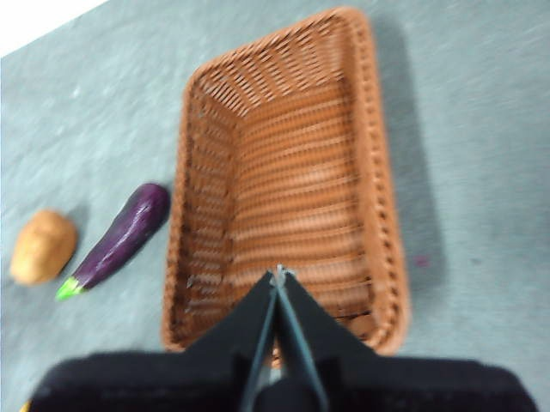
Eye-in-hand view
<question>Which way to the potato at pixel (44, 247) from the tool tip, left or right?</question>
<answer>Left!</answer>
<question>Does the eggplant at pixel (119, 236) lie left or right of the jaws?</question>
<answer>Left for the eggplant at pixel (119, 236).</answer>
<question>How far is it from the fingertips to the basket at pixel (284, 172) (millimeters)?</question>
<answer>Around 233 millimeters, I'd say.</answer>
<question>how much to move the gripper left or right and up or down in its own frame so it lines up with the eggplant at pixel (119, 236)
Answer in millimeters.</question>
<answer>Go 174 millimeters left and 112 millimeters down.</answer>
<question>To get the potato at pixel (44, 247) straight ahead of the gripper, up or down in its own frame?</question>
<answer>You'd move down.</answer>
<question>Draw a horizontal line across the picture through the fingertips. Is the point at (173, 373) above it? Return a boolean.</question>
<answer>False.</answer>
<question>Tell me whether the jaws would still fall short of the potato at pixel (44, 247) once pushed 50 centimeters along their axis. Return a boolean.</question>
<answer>False</answer>
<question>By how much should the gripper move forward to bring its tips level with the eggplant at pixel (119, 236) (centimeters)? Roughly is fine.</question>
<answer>26 centimeters more.</answer>
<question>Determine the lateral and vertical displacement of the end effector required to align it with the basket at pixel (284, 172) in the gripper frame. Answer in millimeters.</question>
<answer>It's 3 millimeters right and 29 millimeters down.</answer>
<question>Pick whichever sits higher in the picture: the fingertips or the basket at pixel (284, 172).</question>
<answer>The basket at pixel (284, 172) is higher in the picture.</answer>
